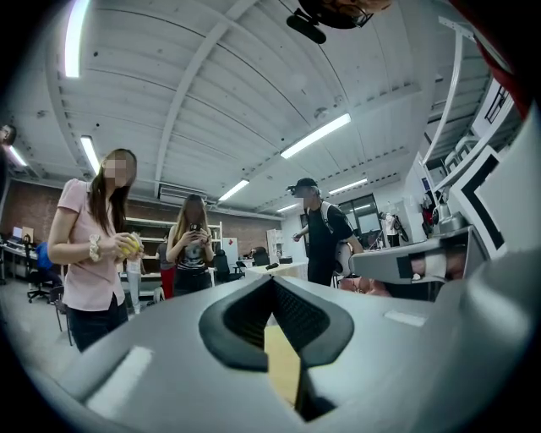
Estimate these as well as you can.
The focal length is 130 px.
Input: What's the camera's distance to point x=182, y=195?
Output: 2.87 m
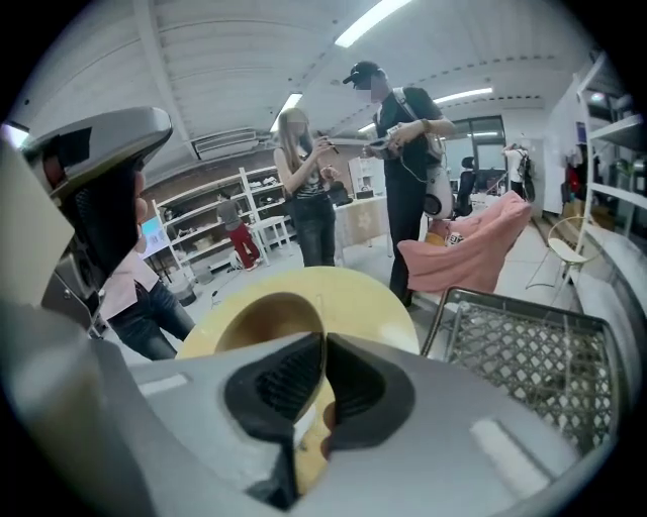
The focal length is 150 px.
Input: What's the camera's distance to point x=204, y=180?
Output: 2.65 m
